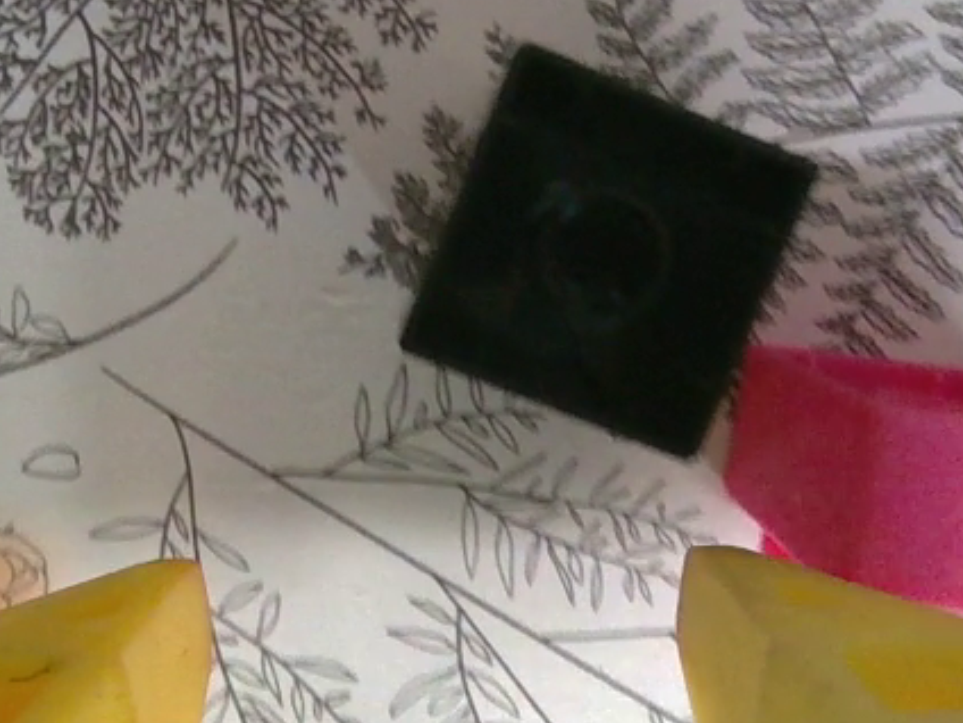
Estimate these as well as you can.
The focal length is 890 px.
> Counting pixel rows from the top of the image, which of the black brick located at 609,246 or the pink block located at 943,489 has the lower row index?
The black brick
> Which side of the pink block located at 943,489, left or right from the camera's view, can a gripper come in from sideways with no risk of bumping the black brick located at 609,246?
Right
> As the wrist camera sees it, which direction, left or right, takes the gripper away from contact with the pink block located at 943,489?
Left
> In pixel coordinates with the origin at the top-left and y increasing downward, which has the larger y value: the pink block located at 943,489 or the black brick located at 609,246?
The pink block
